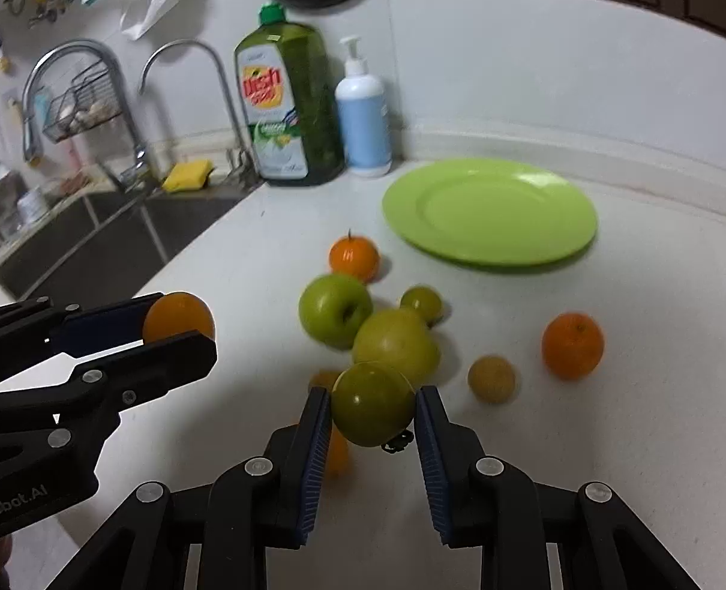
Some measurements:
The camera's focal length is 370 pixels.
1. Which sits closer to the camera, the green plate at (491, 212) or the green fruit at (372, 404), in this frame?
The green fruit.
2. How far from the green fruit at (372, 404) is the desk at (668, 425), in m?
0.203 metres.
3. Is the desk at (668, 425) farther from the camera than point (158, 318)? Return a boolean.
True
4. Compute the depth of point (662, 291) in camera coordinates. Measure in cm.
24.7 centimetres.
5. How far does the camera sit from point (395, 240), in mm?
350 millimetres.
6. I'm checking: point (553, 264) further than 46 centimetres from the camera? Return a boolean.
False
